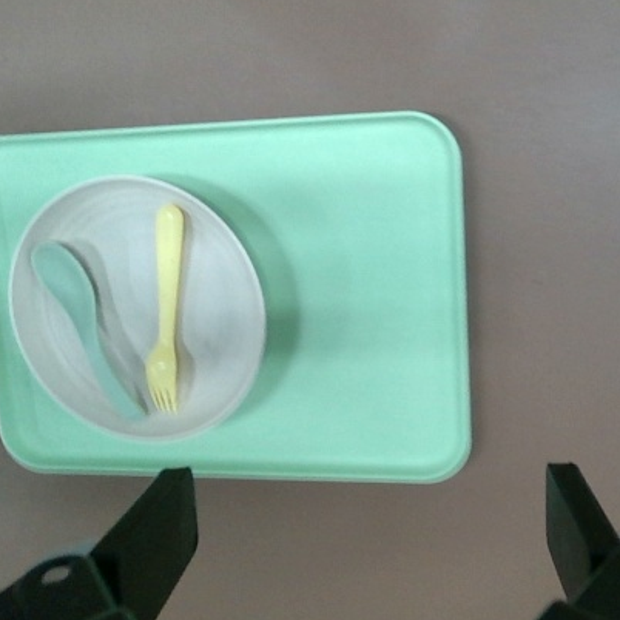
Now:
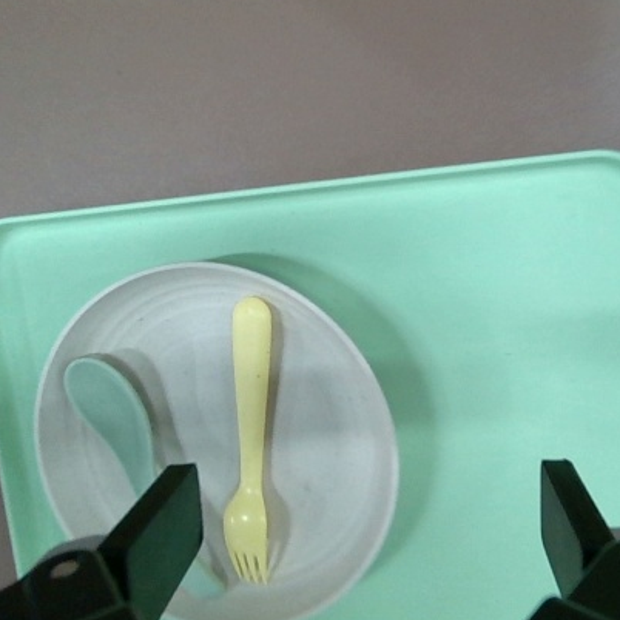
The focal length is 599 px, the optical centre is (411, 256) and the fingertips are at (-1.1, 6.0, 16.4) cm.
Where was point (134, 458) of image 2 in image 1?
[83, 320]
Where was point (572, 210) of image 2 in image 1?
[396, 154]
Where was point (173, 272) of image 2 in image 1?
[113, 183]
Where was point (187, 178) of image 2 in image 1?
[125, 113]
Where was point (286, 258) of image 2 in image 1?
[196, 177]
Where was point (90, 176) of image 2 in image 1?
[52, 108]
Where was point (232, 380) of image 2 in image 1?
[154, 264]
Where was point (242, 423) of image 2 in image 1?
[161, 295]
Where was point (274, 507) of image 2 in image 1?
[182, 357]
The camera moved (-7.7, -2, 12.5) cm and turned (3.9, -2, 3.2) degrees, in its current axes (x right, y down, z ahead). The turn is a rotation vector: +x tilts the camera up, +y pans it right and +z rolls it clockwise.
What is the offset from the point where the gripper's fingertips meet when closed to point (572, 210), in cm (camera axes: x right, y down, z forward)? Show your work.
Match in image 1: (396, 154)
Lens distortion: small
Without the rotation = (396, 154) rotated by (-3.9, 2, -3.2) degrees = (412, 196)
Parallax in x = 412 - 572 = -160 px
Pixels from centre = 412 - 411 = 1 px
Depth = (focal length * move right - pixels from centre * move ahead) / parallax = (599 * (-7.7) - 1 * 12.5) / (-160) = (-4612.3 - 12.5) / (-160) = -4624.8 / (-160) = 28.9 cm
Right of the camera = (x - centre x) * depth / focal length = (572 - 411) * 28.9 / 599 = 7.8 cm
Down from the camera = (y - centre y) * depth / focal length = (210 - 256) * 28.9 / 599 = -2.2 cm
From the fingertips = (right, down, depth) - fingertips = (7.8, -2.2, 28.9) - (-1.1, 6.0, 16.4) = (8.9, -8.2, 12.5) cm
Between the fingers? no
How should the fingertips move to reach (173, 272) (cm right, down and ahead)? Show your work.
Match in image 1: (113, 183)
Lens distortion: small, but the shift is too small to rely on once the turn is undone
Depth by eye ~ 29.5 cm
Right of the camera = (x - centre x) * depth / focal length = (173 - 411) * 29.5 / 599 = -11.7 cm
Down from the camera = (y - centre y) * depth / focal length = (272 - 256) * 29.5 / 599 = 0.8 cm
From the fingertips = (right, down, depth) - fingertips = (-11.7, 0.8, 29.5) - (-1.1, 6.0, 16.4) = (-10.6, -5.2, 13.1) cm
Between the fingers? no
